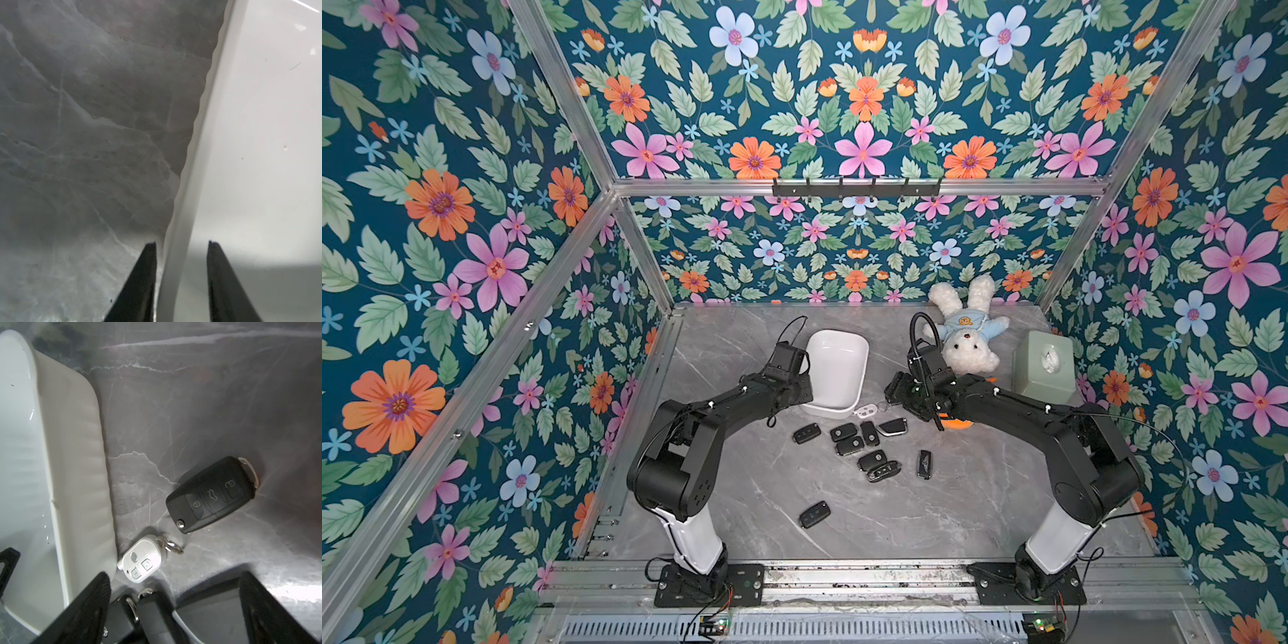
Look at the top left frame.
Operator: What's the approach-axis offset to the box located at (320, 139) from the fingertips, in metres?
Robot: 0.08 metres
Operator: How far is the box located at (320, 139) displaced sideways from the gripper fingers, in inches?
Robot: 4 inches right
